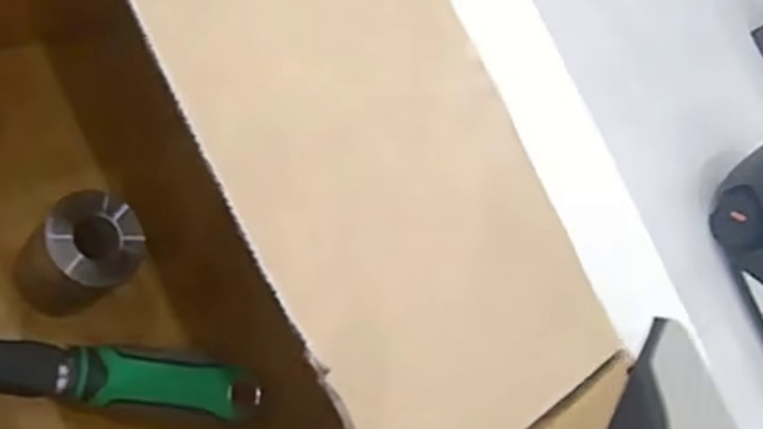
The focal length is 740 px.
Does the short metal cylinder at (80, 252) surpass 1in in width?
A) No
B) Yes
B
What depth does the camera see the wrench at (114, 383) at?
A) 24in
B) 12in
B
